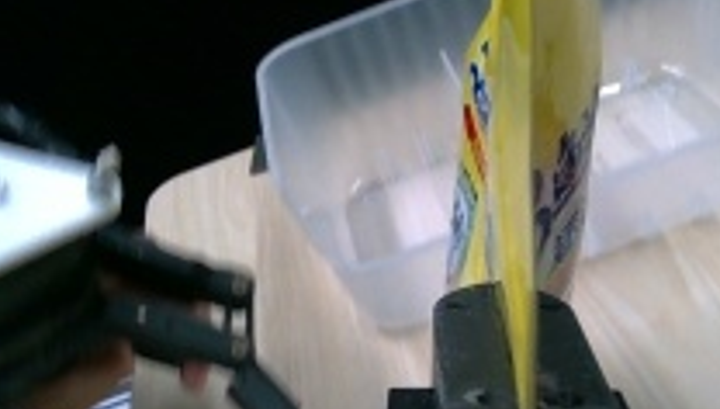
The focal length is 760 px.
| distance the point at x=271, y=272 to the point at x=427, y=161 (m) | 0.11 |
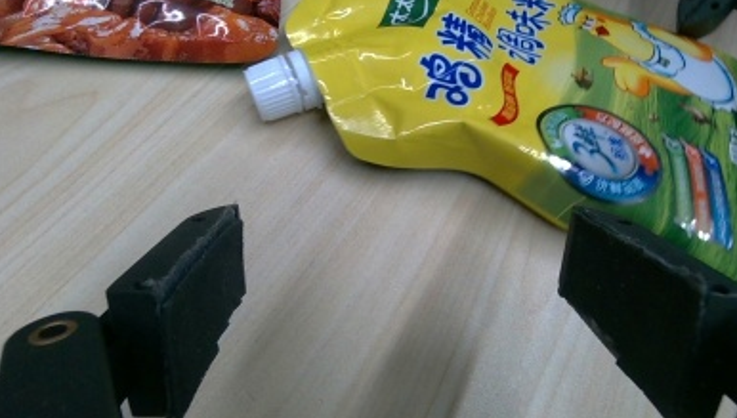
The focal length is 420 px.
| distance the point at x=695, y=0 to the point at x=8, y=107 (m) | 0.29 |
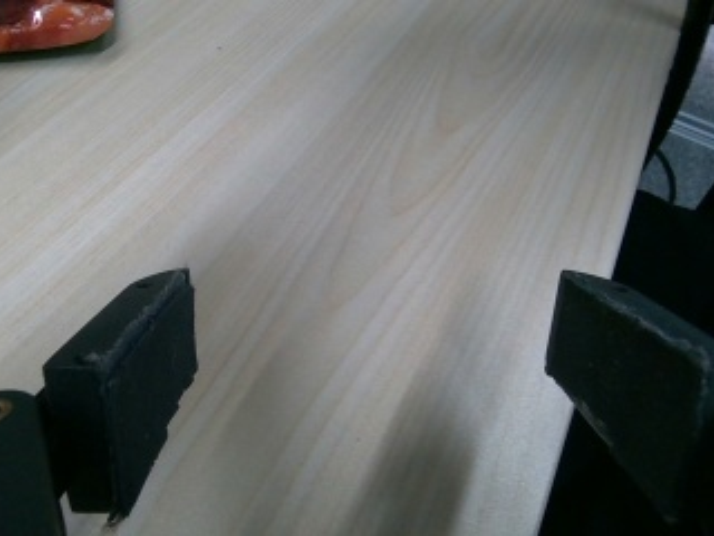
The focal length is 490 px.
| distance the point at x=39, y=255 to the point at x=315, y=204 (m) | 0.08 |
